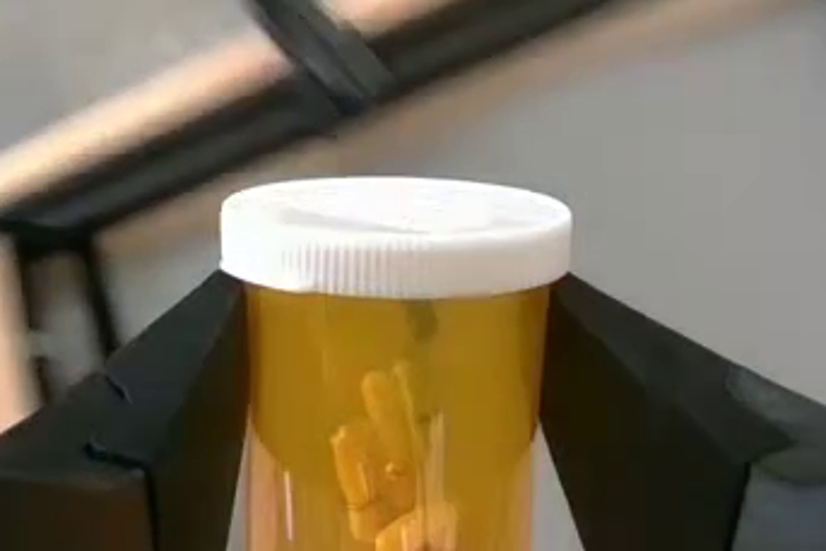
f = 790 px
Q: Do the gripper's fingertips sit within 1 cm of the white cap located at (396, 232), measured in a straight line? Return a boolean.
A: False
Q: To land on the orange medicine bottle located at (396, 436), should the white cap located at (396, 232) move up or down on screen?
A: Down
